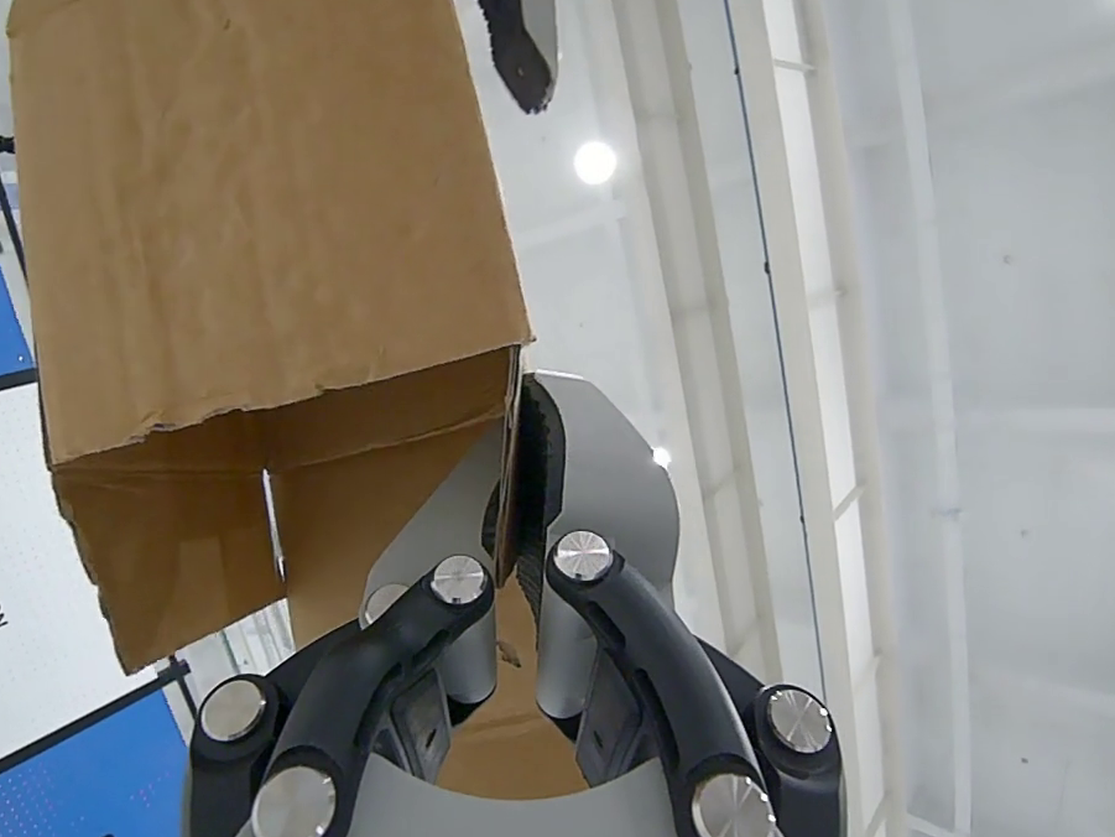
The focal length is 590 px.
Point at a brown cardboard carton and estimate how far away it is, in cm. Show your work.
Location: (272, 270)
Edge pixels: (24, 228), (494, 175)
Size in the image = √((494 - 24)² + (228 - 175)²) = 473 px
True size ≈ 7.9 cm
Depth = focal length × true size / size in the image = 590 × 7.9 / 473 = 9.9 cm
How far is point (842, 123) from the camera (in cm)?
355.8
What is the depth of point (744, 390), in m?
4.10
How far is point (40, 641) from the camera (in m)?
2.29
